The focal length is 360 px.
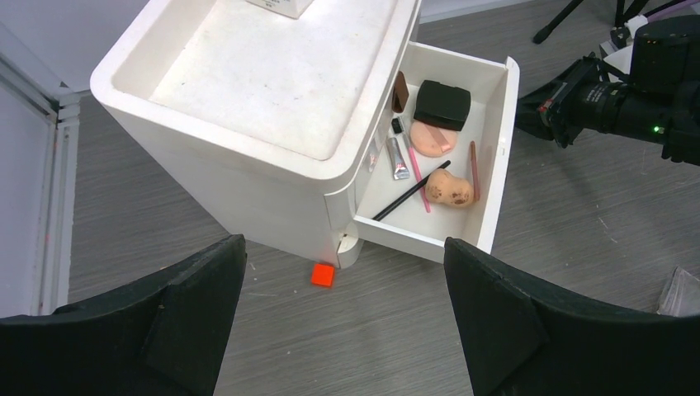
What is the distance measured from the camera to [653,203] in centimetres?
49.8

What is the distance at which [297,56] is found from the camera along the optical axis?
306 millimetres

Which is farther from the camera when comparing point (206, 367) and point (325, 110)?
point (325, 110)

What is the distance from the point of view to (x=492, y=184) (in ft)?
1.157

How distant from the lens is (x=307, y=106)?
0.936ft

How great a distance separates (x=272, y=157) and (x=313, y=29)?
0.485 ft

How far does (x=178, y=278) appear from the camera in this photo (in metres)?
0.095

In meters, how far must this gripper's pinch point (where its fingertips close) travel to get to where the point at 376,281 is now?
0.326

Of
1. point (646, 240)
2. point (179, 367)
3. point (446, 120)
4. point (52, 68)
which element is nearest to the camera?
point (179, 367)

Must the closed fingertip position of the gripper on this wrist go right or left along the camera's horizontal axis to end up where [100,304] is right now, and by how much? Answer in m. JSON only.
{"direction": "left", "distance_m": 0.052}

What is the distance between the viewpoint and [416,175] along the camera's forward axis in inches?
16.82

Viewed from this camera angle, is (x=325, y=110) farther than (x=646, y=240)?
No

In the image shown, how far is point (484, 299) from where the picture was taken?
10.5 centimetres

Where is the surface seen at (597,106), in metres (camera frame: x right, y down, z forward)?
(0.284, -0.108, 0.406)

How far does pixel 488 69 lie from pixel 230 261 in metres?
0.402

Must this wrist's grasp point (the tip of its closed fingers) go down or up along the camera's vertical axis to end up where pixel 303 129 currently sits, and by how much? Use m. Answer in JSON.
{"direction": "up", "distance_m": 0.072}

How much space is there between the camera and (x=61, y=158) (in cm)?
55.6

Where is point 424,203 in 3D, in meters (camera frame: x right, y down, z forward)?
(0.086, 0.004, 0.414)

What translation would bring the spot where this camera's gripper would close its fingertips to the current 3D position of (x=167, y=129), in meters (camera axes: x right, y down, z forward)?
(-0.126, -0.067, 0.101)

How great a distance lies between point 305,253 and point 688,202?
53.8cm

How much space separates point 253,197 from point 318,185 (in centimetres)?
9.4

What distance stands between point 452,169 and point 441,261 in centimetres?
12.2

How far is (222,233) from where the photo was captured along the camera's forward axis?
19.40 inches

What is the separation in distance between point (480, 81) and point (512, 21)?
307 millimetres

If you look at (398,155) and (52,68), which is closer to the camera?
(398,155)

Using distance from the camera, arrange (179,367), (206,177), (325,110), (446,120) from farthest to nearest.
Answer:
1. (446,120)
2. (206,177)
3. (325,110)
4. (179,367)

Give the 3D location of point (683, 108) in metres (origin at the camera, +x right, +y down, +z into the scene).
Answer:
(0.313, -0.086, 0.332)
